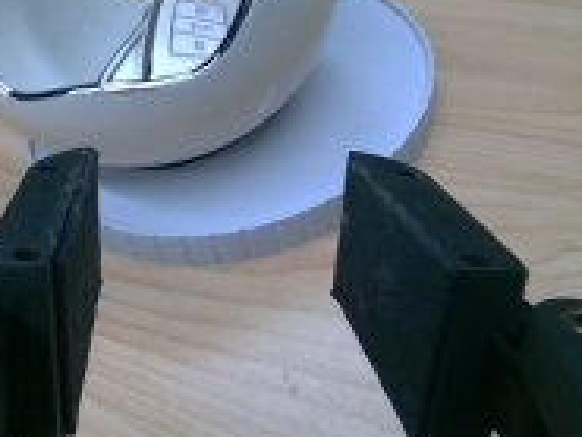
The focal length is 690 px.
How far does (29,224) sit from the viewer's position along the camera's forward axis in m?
0.08

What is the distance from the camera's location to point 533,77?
0.28 m

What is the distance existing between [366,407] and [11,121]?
0.14 m

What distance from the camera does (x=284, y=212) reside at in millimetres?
229

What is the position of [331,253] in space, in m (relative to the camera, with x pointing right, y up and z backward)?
(0.012, -0.011, -0.234)

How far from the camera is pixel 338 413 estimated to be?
19.7 cm

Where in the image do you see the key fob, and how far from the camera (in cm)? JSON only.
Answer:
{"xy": [193, 26], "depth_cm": 24.7}

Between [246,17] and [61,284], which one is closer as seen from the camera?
[61,284]

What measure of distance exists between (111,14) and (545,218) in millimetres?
180

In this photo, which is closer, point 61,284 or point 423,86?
point 61,284

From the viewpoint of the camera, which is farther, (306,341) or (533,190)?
(533,190)

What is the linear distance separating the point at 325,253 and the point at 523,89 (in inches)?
4.12

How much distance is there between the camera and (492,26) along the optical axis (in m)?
0.30

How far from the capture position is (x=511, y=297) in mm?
79

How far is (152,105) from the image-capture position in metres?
0.20

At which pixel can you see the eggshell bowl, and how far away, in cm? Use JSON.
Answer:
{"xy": [240, 111], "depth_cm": 21.1}

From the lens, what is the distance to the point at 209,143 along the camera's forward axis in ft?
0.72

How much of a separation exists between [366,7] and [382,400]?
174 mm

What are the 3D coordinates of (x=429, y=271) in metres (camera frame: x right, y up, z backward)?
(0.015, -0.006, -0.082)
